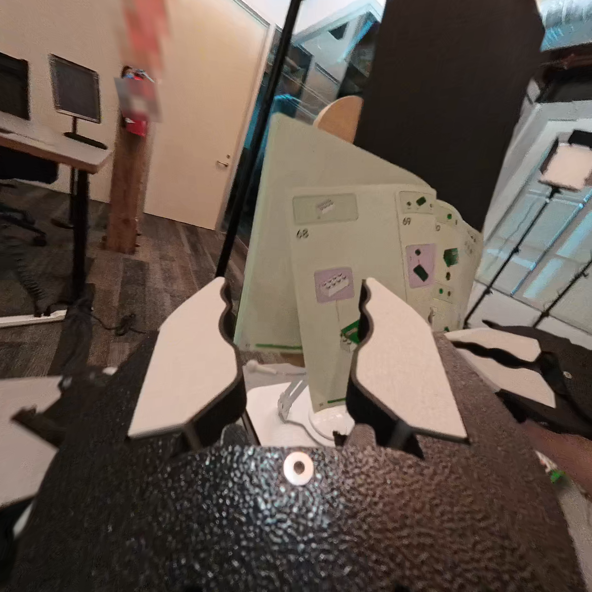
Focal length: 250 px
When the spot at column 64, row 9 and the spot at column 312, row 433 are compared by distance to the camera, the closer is the spot at column 312, row 433.
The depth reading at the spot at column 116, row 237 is 1.91 metres.
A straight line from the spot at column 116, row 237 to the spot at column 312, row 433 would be 2.19 metres long.
